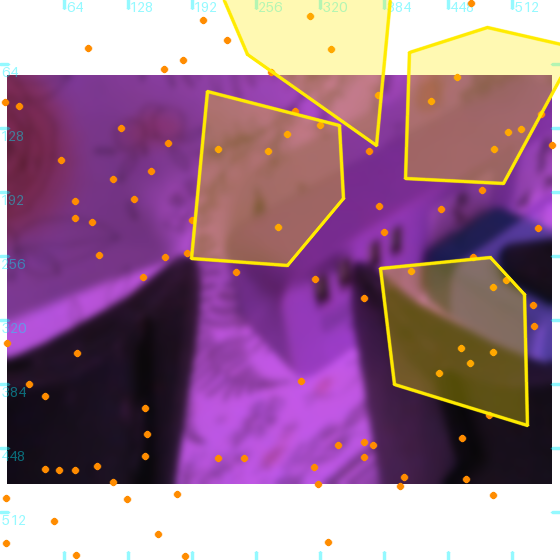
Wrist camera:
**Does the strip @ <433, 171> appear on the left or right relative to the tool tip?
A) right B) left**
A)

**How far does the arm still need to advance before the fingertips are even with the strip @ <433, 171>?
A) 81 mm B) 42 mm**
B)

